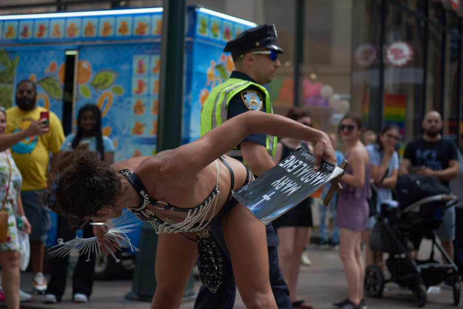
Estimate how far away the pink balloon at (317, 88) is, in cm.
1109.4
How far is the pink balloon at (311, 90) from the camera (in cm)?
1104.7
